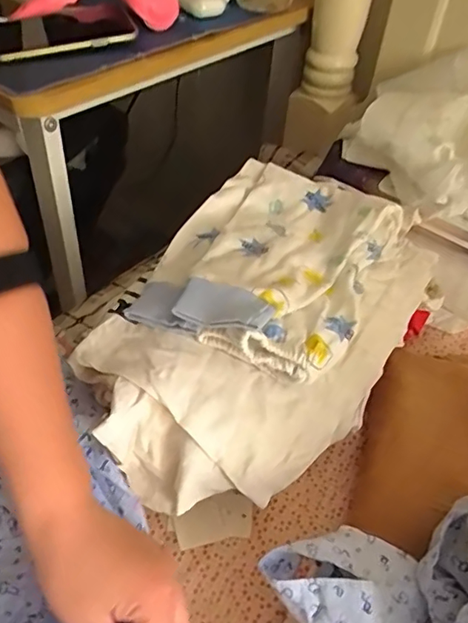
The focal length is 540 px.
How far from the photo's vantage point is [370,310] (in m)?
0.477

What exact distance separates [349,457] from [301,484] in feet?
0.171

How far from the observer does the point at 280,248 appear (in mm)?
471

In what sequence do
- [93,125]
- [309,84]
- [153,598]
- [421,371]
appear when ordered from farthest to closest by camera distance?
[93,125] > [309,84] > [421,371] > [153,598]

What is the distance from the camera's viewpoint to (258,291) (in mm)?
410

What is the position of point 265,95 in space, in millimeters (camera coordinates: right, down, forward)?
(42, -306, 823)

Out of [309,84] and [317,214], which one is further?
[309,84]

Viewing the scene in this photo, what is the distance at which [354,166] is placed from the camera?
611 mm

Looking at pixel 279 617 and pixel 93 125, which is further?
pixel 93 125

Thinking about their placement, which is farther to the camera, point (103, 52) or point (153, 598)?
point (103, 52)

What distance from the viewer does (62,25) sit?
0.590m

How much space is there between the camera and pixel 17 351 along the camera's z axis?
0.939 feet

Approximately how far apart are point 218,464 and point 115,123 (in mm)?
646

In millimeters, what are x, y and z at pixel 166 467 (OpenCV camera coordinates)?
(-51, 118, 388)

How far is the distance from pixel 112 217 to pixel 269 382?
0.886m

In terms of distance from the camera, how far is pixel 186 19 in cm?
64.0

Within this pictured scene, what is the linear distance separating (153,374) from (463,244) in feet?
1.156

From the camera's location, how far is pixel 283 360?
383 mm

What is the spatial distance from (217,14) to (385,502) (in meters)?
0.554

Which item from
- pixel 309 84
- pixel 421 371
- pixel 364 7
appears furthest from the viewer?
pixel 309 84

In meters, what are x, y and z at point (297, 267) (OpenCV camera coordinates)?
(0.051, -0.034, 0.457)

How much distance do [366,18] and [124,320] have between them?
0.500 m

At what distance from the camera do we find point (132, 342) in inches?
15.80
